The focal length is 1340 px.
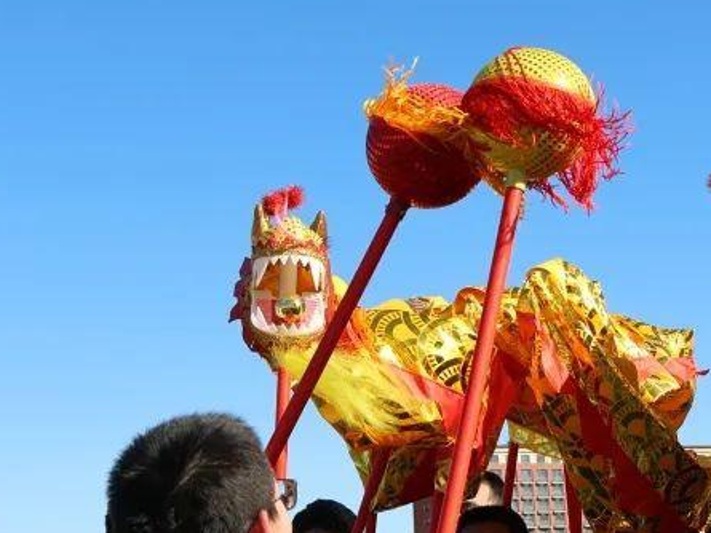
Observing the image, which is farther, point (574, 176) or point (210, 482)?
point (574, 176)

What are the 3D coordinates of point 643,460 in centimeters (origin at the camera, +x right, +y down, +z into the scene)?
(89, 60, 410)

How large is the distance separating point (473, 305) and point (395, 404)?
0.67 metres

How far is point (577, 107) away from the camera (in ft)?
10.7

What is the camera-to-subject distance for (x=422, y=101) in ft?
11.7

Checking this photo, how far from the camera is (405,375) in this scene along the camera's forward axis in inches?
180

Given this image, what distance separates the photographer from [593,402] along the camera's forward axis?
430 centimetres

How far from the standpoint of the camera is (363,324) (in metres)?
4.73

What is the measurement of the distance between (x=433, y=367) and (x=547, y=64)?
1630 mm

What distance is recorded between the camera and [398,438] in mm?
4510

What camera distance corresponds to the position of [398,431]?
14.7 ft

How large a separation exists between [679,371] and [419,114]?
1657mm

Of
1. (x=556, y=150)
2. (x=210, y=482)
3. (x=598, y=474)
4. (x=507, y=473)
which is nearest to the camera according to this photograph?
(x=210, y=482)

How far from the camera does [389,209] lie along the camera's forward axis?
12.1 feet

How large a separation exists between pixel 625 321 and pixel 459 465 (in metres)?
2.18

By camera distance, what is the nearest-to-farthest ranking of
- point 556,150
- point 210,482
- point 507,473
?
point 210,482
point 556,150
point 507,473

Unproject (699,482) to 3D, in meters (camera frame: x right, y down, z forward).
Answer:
(1.07, 0.67, 4.09)

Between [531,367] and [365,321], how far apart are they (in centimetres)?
65

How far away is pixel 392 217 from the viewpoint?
3.69 metres

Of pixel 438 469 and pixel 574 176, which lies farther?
pixel 438 469

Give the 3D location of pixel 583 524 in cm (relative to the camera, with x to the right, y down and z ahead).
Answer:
(82, 93, 476)

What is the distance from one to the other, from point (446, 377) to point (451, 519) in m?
1.99
